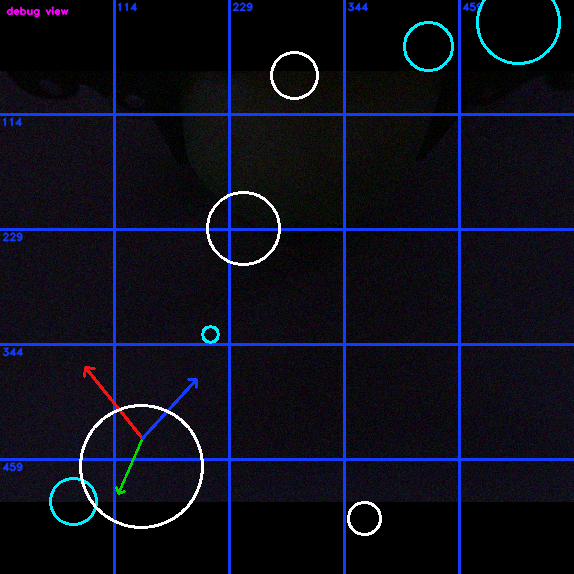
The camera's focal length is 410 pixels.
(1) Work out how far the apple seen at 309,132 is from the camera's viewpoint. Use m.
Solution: Approx. 0.100 m.
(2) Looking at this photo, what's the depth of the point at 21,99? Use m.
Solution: Approx. 0.180 m.
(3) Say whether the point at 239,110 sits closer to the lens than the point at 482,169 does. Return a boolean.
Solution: True
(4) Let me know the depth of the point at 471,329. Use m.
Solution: Approx. 0.133 m.
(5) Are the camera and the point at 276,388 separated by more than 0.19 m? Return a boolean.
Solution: False
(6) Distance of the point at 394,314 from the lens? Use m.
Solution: Approx. 0.135 m.
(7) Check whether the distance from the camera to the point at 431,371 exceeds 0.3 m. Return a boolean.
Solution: False
